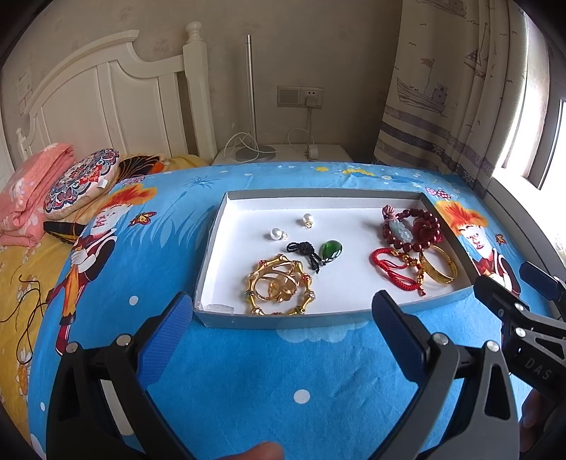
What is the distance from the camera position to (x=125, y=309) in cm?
18.3

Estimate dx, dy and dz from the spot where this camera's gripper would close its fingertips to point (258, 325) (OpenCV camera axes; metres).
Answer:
(-0.019, 0.043, 0.040)

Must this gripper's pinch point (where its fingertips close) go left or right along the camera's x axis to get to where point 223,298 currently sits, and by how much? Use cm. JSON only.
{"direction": "left", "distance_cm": 5.6}

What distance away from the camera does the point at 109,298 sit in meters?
0.189

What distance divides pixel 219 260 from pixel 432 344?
8.23 inches

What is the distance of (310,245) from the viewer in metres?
0.236

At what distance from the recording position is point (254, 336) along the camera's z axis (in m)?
0.174

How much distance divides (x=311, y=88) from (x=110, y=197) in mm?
770

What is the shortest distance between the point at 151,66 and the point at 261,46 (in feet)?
1.423

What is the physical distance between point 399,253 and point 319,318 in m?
0.134

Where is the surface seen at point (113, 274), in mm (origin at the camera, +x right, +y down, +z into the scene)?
(-216, 53, 214)

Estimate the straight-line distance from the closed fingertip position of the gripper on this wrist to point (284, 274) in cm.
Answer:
6.1

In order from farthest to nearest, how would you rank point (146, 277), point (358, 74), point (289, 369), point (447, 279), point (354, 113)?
point (354, 113) → point (358, 74) → point (146, 277) → point (447, 279) → point (289, 369)

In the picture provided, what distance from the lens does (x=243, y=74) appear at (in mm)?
663

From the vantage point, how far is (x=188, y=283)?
213 millimetres

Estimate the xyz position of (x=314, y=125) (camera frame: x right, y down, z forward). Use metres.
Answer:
(0.133, -0.442, 0.818)

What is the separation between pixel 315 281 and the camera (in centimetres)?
21.3

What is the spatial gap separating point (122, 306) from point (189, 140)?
0.811 meters

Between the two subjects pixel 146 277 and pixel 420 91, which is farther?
pixel 420 91

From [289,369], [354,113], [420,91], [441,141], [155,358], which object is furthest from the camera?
[354,113]

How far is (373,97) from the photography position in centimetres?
72.3

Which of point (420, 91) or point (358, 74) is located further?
point (358, 74)

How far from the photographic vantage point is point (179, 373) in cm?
14.4

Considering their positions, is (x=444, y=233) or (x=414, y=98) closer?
(x=444, y=233)

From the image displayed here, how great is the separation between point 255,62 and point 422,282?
858 millimetres

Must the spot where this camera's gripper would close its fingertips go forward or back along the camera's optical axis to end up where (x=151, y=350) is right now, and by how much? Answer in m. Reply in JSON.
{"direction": "back", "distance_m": 0.066}

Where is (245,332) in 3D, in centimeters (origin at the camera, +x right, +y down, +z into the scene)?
(-3.2, 8.7, 17.7)
